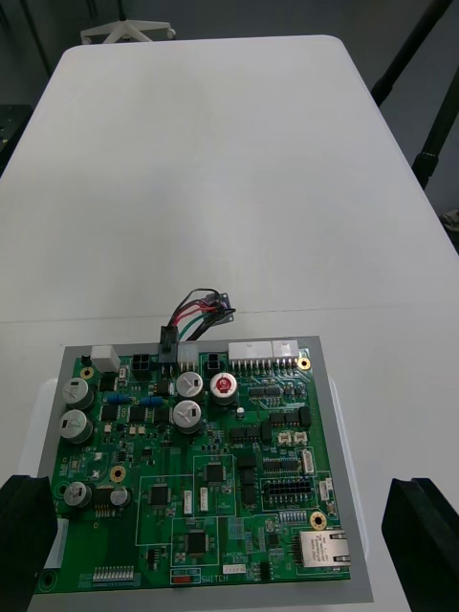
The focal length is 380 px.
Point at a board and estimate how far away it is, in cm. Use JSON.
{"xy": [263, 490], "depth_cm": 22.7}
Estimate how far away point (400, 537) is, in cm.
9.3
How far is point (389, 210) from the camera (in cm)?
58.0
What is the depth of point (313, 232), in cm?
55.0
